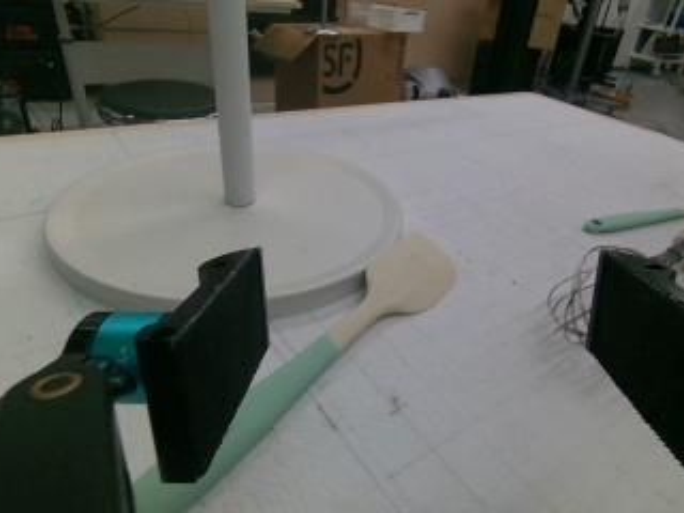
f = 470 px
From the camera, how far is the mint-handled spatula at <360, 321> (cm)? Tell me briefly.
Answer:
Estimated at 21.9 centimetres.
From the camera, how far is point <571, 302> (cm)? Tell me briefly.
Answer:
Estimated at 25.3 centimetres.
From the camera, how far is point <157, 101> (cm)? Tell me briefly.
Answer:
Estimated at 121.3 centimetres.
From the camera, how far is point <9, 370> (cm)? Tell me briefly.
Answer:
Estimated at 19.5 centimetres.
From the camera, how far is point <216, 274> (cm)? Tell me briefly.
Answer:
Estimated at 9.0 centimetres.
From the camera, how far is point <63, 28> (cm)? Tell me briefly.
Answer:
Estimated at 161.6 centimetres.
Distance, the mint-handled spatula at <360, 321> to point <157, 101> (cm)? Tell me briefly.
Answer:
About 117.8 centimetres apart.
